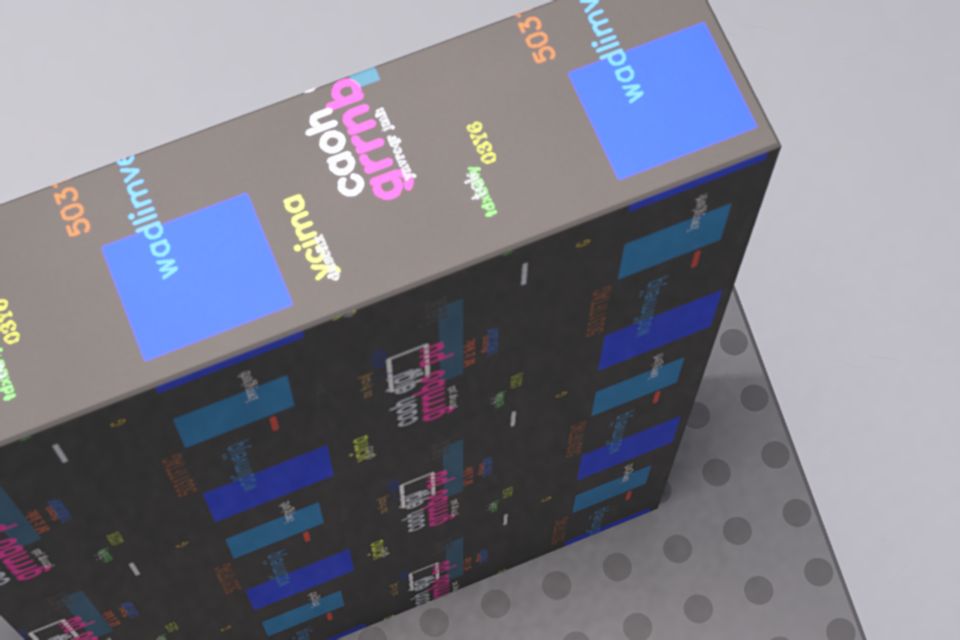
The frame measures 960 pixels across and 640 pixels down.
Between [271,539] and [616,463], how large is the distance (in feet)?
0.405

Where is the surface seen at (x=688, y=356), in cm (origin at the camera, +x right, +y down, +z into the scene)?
(5.5, 1.0, 55.1)

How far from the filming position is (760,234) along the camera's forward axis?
1.520 meters

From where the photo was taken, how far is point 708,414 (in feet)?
2.367

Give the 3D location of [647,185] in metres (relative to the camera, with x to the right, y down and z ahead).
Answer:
(0.034, -0.028, 0.430)

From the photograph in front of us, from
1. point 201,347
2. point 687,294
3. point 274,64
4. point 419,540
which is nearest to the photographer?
point 201,347

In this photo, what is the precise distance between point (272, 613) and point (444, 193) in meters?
0.233

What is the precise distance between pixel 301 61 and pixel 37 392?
1.171 m

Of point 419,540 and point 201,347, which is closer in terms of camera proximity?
point 201,347

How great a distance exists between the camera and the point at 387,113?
43.5cm

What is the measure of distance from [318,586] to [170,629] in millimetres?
48

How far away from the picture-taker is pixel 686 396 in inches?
23.16

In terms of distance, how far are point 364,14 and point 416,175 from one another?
1169 mm

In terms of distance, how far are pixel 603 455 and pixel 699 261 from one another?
0.141 m

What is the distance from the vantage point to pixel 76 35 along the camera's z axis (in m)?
1.571

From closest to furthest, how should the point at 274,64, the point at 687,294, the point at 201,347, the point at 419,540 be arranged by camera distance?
1. the point at 201,347
2. the point at 687,294
3. the point at 419,540
4. the point at 274,64

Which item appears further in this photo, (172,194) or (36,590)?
(36,590)

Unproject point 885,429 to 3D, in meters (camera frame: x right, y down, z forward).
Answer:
(0.285, 0.077, 1.471)

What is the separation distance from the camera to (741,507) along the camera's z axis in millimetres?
710

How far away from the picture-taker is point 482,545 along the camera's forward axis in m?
0.654

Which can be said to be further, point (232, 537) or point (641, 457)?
point (641, 457)

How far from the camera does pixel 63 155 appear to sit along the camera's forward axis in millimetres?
1537

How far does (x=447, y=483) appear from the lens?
1.870 ft
